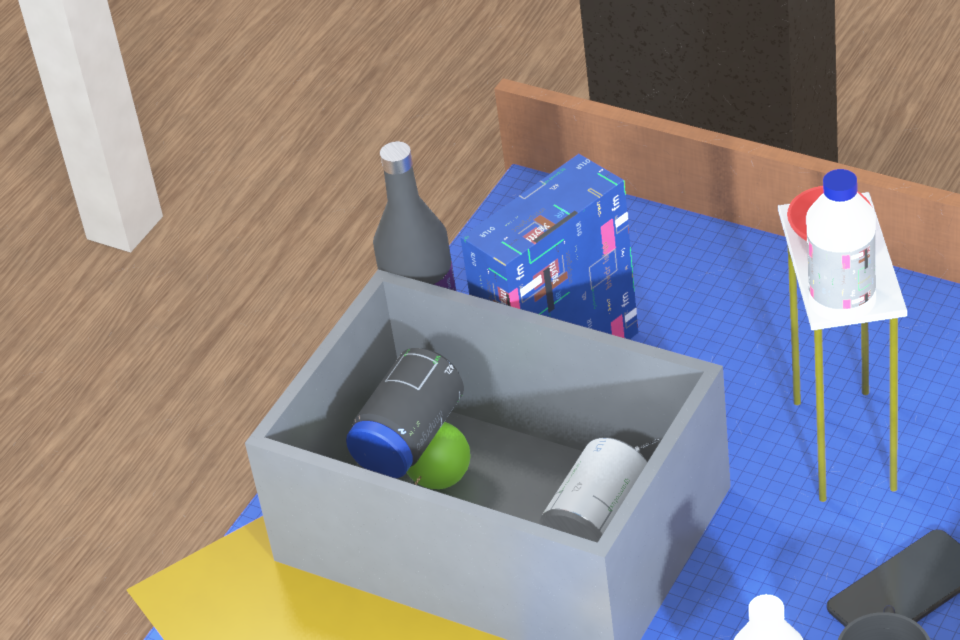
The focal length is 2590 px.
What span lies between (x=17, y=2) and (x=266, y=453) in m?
2.53

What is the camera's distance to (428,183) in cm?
428.1

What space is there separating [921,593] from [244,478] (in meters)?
1.59

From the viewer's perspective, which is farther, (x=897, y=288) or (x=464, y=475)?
(x=464, y=475)

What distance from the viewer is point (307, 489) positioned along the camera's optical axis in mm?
2460

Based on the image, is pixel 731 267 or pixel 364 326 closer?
pixel 364 326

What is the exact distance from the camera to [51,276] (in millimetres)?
4215

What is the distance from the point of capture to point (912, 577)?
2.46 metres

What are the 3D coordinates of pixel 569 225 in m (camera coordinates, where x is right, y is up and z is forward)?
(0.089, 0.094, 2.576)

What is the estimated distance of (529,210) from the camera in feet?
8.49

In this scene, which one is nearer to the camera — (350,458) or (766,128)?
(350,458)

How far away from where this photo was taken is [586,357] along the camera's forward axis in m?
2.53

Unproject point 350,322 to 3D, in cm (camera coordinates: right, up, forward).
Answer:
(-12.8, -0.2, 256.3)

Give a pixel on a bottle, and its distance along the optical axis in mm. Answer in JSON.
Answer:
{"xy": [841, 250], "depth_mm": 2304}

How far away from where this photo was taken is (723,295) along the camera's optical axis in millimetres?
2781

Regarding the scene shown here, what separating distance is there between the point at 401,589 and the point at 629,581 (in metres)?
0.24

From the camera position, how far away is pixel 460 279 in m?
2.85

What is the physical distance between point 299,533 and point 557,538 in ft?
1.02

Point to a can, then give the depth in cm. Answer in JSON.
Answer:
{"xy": [594, 489], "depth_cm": 249.3}
